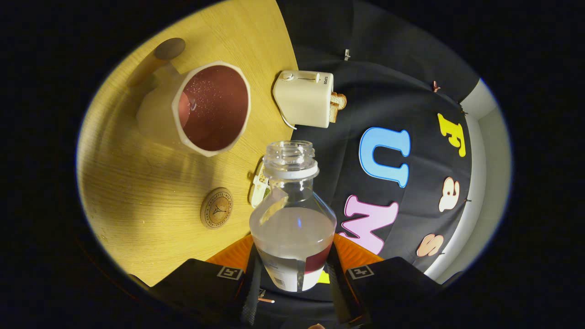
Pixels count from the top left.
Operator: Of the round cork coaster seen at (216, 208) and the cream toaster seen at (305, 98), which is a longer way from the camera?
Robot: The cream toaster.
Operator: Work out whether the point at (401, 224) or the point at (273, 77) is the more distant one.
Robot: The point at (401, 224).
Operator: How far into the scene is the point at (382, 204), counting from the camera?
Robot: 24.1 inches.
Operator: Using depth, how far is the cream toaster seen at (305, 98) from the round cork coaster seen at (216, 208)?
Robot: 13.9 inches.
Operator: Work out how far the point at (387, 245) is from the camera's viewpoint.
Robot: 22.8 inches.
